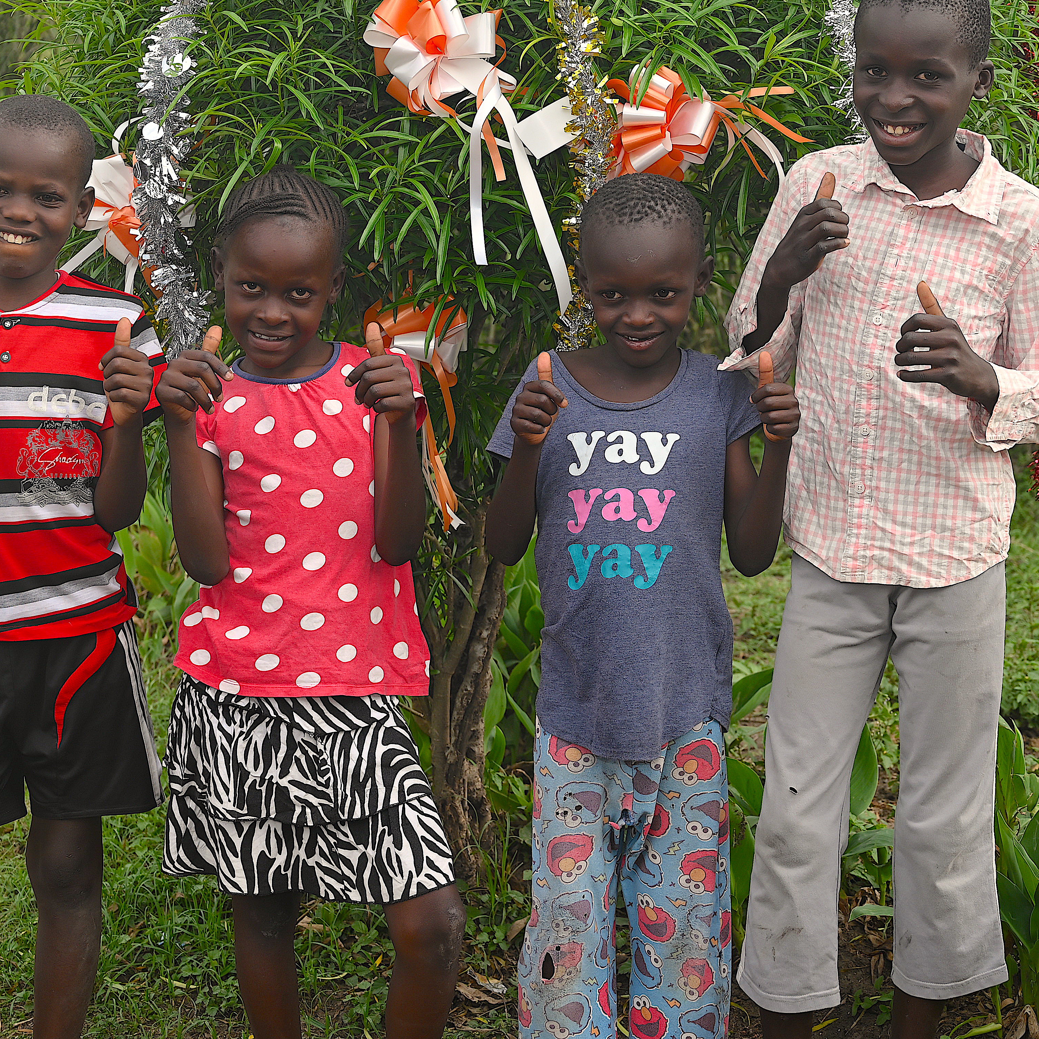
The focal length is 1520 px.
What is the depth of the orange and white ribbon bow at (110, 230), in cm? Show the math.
Endpoints: (110, 156), (74, 270)
True size ≈ 20.7 cm
Size in the image = √((110 - 74)² + (270 - 156)²) = 120 px
Depth = focal length × true size / size in the image = 1520 × 20.7 / 120 = 262.2 cm
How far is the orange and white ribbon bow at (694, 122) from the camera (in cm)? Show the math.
Endpoints: (614, 130), (810, 142)
True size ≈ 31.5 cm
Size in the image = √((810 - 614)² + (142 - 130)²) = 196 px
Depth = focal length × true size / size in the image = 1520 × 31.5 / 196 = 244.3 cm
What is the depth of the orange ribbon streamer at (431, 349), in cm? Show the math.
Endpoints: (379, 300), (461, 525)
True size ≈ 40.0 cm
Size in the image = √((461 - 379)² + (525 - 300)²) = 239 px
Depth = focal length × true size / size in the image = 1520 × 40.0 / 239 = 254.4 cm
